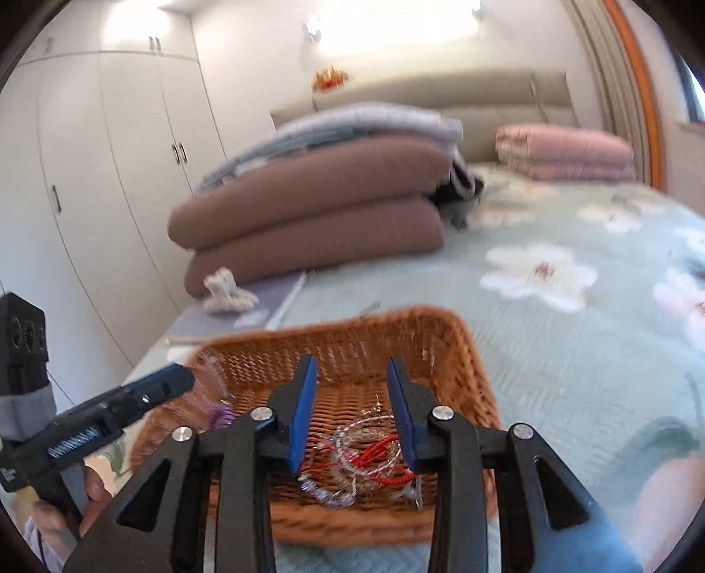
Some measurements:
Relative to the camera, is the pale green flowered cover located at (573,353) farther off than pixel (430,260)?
no
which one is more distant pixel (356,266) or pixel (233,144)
pixel (233,144)
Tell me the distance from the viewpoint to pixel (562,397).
16.9 centimetres
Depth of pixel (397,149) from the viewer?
43.4 centimetres
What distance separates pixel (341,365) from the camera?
25.4 centimetres
